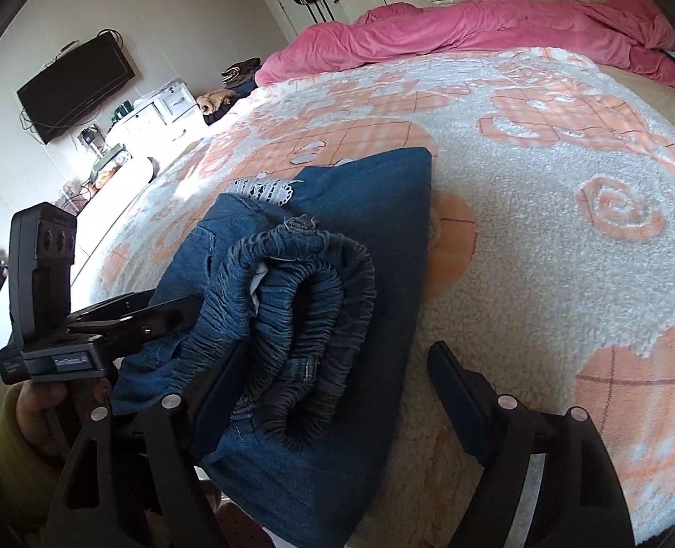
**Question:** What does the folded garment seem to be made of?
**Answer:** It seems to be made of blue denim.

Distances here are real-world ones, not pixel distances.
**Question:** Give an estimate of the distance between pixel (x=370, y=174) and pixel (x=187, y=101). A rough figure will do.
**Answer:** Roughly 182 cm

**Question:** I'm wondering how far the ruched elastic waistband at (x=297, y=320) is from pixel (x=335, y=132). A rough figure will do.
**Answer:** Roughly 29 cm

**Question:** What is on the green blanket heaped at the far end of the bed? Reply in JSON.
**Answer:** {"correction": "The blanket heaped at the far end is pink, not green", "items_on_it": "nothing obvious"}

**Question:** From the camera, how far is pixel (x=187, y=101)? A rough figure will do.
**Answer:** Roughly 131 cm

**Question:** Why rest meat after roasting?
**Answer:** Resting lets the juices settle back through the meat so that it stays moist when cut.

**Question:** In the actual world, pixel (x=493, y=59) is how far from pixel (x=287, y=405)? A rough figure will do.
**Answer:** Roughly 64 cm

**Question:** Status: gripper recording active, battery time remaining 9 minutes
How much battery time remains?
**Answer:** There are 9 minutes of battery time remaining.

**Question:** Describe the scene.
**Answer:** A folded denim garment lies at the edge of a bed covered with a fluffy, pale bedspread with orange patterns. Black gripper jaws are in the foreground, and a hand holds another black gripper-like device on the left. In the background are a wall-mounted screen, a white cabinet and a heap of pink bedding.

